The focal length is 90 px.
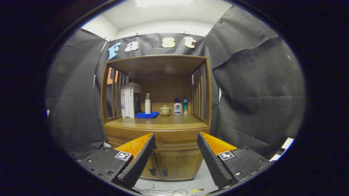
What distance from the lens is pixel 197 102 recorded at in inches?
22.29

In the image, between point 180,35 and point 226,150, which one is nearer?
point 226,150

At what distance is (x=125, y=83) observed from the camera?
62.1 cm

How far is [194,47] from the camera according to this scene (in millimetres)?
1096

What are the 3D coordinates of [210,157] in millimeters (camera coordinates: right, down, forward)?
(39, 80, 75)

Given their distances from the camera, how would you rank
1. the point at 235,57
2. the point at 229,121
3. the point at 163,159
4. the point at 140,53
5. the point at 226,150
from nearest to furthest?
the point at 226,150 < the point at 163,159 < the point at 235,57 < the point at 229,121 < the point at 140,53

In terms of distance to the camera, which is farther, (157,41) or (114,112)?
(157,41)

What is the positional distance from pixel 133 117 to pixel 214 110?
92.7cm

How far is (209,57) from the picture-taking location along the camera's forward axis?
3.516ft

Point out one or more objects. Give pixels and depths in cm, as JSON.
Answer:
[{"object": "counter", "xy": [164, 123], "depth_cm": 46.1}, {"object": "closed drawer", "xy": [175, 140], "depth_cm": 36.0}, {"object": "white pump bottle", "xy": [148, 103], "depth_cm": 65.7}, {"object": "small lidded ceramic cup", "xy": [164, 110], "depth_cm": 63.9}, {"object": "folded blue cloth", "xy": [147, 115], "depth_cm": 56.3}]

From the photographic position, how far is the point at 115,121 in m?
0.412

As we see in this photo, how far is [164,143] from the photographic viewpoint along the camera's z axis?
357mm

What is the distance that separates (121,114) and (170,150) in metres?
0.438

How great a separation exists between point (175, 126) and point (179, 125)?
0.078ft

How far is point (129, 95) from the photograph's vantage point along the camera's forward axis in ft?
1.743

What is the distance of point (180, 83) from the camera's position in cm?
71.8

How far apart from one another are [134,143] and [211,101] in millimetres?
347

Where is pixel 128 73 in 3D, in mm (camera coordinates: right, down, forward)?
(-372, -230, 581)
